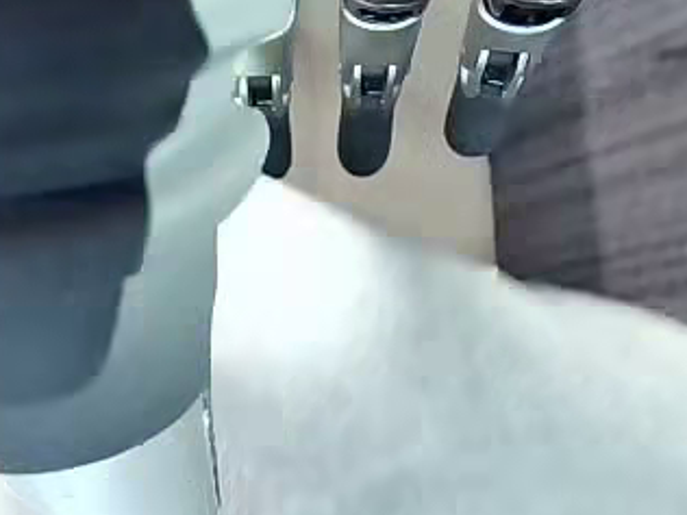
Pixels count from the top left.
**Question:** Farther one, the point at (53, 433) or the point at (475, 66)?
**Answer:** point at (475, 66)

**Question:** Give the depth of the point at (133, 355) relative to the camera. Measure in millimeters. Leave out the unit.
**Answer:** 64

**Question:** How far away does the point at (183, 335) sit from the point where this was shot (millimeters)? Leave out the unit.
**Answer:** 70

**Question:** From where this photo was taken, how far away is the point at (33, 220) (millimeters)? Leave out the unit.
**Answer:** 53

